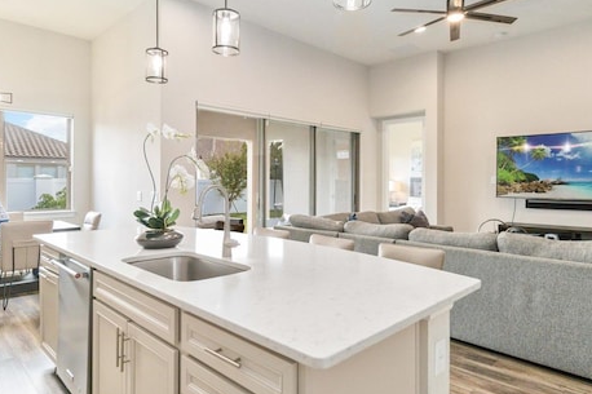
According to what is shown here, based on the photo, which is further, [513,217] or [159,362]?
[513,217]

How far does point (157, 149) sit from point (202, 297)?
349 centimetres

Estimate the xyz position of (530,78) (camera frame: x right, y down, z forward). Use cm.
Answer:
(353, -179, 562)

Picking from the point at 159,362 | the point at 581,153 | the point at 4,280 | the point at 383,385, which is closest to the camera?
the point at 383,385

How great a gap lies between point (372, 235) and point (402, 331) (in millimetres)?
2265

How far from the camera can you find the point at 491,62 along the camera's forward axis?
5986 mm

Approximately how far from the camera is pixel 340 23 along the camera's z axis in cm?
529

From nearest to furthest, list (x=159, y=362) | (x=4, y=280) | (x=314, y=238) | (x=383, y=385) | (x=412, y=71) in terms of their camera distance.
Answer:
(x=383, y=385) < (x=159, y=362) < (x=314, y=238) < (x=4, y=280) < (x=412, y=71)

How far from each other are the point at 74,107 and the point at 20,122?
2.36 feet

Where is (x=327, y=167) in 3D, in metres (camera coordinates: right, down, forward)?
(0.57, -0.53, 6.77)

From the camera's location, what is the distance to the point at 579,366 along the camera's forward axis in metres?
2.43

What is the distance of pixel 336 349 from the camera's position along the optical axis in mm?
930

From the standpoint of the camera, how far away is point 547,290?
2515mm

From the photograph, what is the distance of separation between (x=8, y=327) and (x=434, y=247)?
3.78 meters

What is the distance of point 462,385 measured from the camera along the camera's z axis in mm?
2443

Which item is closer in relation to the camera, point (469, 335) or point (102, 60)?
point (469, 335)

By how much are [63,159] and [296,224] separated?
13.2ft

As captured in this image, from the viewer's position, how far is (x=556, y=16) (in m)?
4.96

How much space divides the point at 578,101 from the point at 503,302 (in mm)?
4093

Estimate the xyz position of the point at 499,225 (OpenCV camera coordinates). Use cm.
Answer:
(295, 41, 549)

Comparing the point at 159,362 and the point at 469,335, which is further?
the point at 469,335

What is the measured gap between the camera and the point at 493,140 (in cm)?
599

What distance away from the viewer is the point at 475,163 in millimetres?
6195
